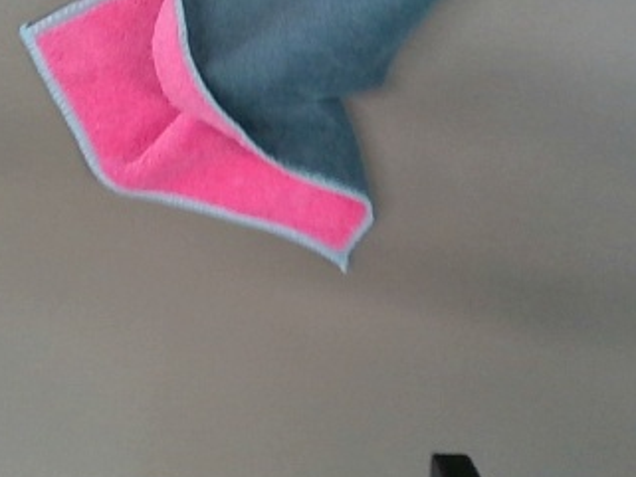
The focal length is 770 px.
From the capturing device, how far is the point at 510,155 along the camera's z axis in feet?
1.35

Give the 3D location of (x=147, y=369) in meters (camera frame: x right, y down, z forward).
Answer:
(-0.102, 0.078, 0.459)

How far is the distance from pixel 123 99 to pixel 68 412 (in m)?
0.20

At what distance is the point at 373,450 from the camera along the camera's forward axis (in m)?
0.49

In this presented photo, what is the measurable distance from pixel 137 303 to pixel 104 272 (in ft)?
0.09

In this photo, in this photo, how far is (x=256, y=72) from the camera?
344 millimetres

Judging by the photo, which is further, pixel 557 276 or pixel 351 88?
pixel 557 276

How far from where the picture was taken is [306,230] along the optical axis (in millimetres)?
422

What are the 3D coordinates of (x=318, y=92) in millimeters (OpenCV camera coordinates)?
(0, -69, 356)

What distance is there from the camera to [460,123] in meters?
0.40

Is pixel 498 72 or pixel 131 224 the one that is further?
pixel 131 224

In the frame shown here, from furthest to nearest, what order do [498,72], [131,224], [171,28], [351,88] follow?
[131,224] → [498,72] → [351,88] → [171,28]

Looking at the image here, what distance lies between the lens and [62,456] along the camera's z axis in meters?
0.48

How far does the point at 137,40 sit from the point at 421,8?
140mm

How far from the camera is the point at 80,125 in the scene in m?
0.39

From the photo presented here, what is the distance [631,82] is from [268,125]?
187 mm

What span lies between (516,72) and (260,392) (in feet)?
0.77

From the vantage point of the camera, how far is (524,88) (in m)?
0.40

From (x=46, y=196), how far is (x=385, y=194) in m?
0.18

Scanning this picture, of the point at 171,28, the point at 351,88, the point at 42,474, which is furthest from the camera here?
the point at 42,474

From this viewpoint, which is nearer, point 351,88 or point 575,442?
point 351,88

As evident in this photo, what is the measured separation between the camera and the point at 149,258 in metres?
0.43

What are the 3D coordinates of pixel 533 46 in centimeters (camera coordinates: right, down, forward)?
(10.8, -9.7, 38.7)
